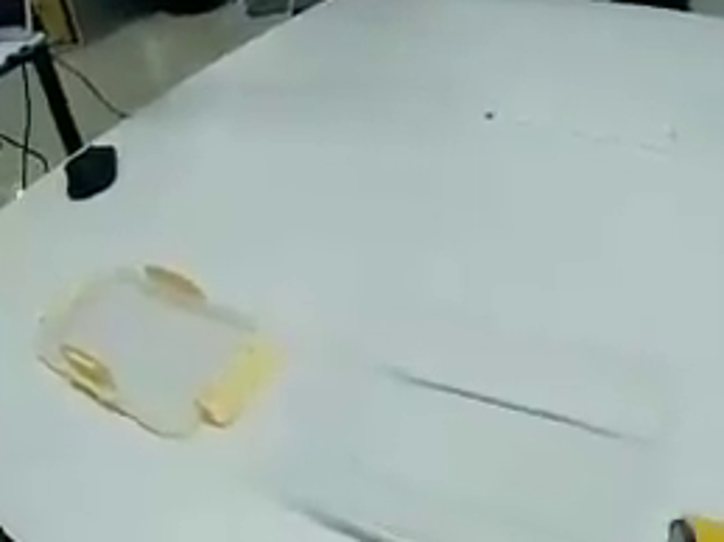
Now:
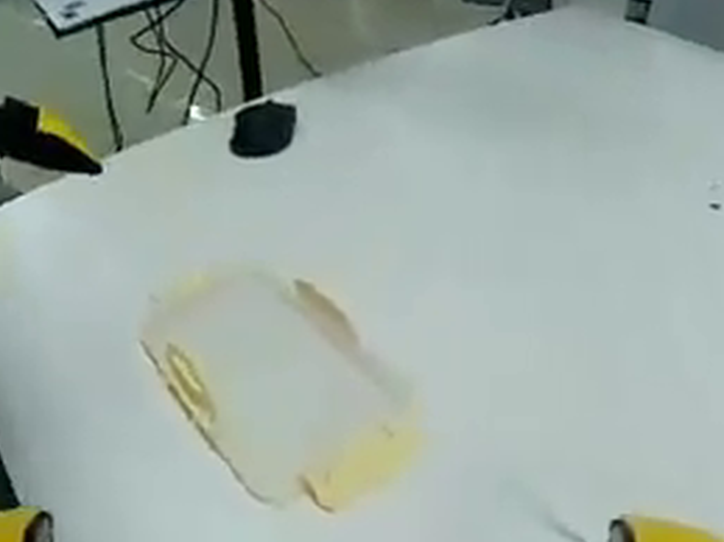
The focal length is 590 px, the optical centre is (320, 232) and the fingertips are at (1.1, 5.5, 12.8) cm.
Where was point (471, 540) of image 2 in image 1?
[342, 409]
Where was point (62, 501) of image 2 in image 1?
[3, 494]
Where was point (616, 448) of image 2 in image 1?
[452, 314]
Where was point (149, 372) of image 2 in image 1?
[51, 377]
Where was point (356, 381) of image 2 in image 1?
[214, 328]
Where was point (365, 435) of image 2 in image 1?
[234, 363]
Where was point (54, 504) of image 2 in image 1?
out of view
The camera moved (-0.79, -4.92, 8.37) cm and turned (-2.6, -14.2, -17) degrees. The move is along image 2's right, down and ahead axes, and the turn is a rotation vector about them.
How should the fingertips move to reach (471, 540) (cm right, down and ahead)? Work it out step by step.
Match in image 1: (342, 409)
Lens distortion: too large to triangulate
Depth by eye: about 25.6 cm
Right of the camera: about 7.4 cm
Down from the camera: about 15.2 cm
From the fingertips = (right, down, depth) - fingertips = (7.4, 15.2, 25.6) - (1.1, 5.5, 12.8) = (6.3, 9.7, 12.8) cm
Would the fingertips close on that exact spot? no
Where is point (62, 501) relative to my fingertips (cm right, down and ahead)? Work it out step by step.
Match in image 1: (3, 494)
Lens distortion: too large to triangulate
Depth by eye: about 28.0 cm
Right of the camera: about -14.3 cm
Down from the camera: about 14.9 cm
From the fingertips = (right, down, depth) - fingertips = (-14.3, 14.9, 28.0) - (1.1, 5.5, 12.8) = (-15.4, 9.4, 15.2) cm
Would the fingertips close on that exact spot? no
